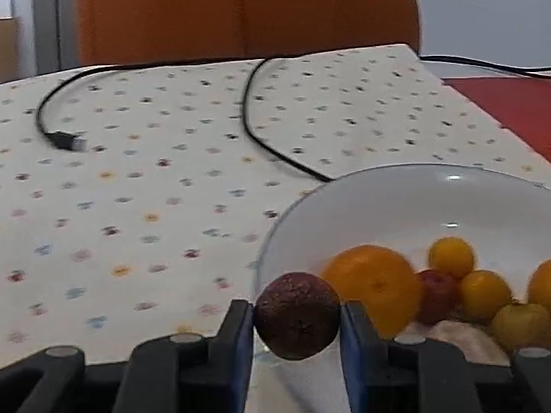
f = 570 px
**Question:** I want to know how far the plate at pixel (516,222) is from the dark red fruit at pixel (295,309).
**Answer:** roughly 199 millimeters

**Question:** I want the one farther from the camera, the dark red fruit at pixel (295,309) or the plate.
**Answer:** Probably the plate.

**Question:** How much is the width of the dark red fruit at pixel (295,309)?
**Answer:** I'd say 22 millimeters.

